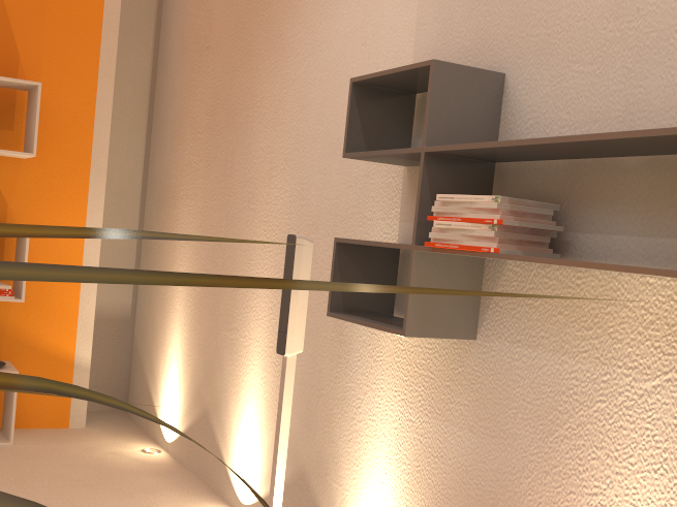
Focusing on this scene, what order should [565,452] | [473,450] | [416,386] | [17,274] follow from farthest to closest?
[416,386], [473,450], [565,452], [17,274]

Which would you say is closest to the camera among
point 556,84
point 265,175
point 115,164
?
point 556,84

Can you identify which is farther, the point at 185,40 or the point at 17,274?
the point at 185,40

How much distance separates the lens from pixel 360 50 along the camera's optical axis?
11.6 feet

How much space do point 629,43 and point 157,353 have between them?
3814 mm

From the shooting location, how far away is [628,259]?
225cm

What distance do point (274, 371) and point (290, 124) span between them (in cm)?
108

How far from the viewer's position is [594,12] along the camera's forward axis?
2.43 meters

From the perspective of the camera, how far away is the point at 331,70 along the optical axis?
3729mm

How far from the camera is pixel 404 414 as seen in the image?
3.05 m

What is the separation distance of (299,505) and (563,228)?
5.89ft

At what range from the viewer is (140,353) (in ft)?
19.0

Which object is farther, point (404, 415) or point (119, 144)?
point (119, 144)

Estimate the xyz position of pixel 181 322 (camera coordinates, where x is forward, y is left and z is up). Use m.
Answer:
(5.13, 0.89, -0.39)

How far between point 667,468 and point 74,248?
4.11m

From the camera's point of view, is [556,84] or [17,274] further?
[556,84]

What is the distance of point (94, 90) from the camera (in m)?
5.45

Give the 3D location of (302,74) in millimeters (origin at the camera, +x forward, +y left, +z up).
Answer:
(3970, 157, 768)

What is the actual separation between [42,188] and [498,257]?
12.3 ft

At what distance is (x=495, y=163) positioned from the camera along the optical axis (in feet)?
8.99

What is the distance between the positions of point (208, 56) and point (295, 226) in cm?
160

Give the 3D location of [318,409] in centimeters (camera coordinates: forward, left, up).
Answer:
(359, 8, -61)

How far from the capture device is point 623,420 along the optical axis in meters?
2.22
